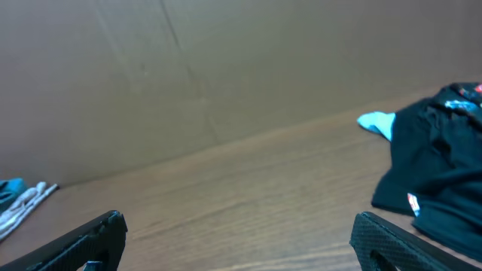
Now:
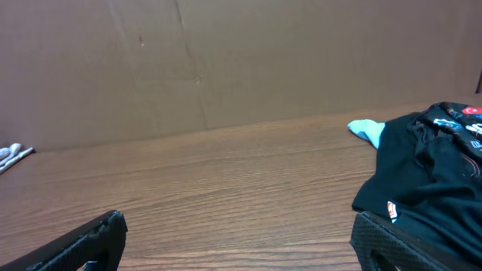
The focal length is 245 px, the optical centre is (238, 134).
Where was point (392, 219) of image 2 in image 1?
[415, 212]
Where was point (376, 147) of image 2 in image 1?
[389, 139]
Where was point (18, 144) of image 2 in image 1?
[43, 183]
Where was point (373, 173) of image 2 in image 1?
[390, 167]
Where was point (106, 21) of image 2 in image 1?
[110, 56]
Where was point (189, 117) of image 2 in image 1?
[199, 135]
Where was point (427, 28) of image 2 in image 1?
[423, 12]
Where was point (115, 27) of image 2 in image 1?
[118, 60]
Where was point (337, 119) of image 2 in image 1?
[346, 116]
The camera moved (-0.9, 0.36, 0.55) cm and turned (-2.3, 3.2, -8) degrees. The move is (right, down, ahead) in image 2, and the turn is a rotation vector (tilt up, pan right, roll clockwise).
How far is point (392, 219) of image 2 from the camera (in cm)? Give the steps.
In image 1: (415, 212)
Lens distortion: small
With the camera's turn undone = (415, 212) rotated by (2.3, -3.2, 8) degrees = (382, 220)
Disparity in x = 382 − 392 = -10 px
Pixels from centre = 382 − 238 = 144 px
Depth = (focal length × move right − pixels from centre × move ahead) / disparity = (245 × (-0.9) − 144 × 0.55) / (-10) = (-220.5 − 79.2) / (-10) = -299.7 / (-10) = 30.0 cm
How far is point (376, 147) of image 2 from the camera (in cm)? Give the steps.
In image 1: (389, 139)
Lens distortion: small
With the camera's turn undone = (389, 139) rotated by (2.3, -3.2, 8) degrees = (369, 149)
Disparity in x = 369 − 376 = -7 px, too small to triangulate
Depth ≈ 44.1 cm
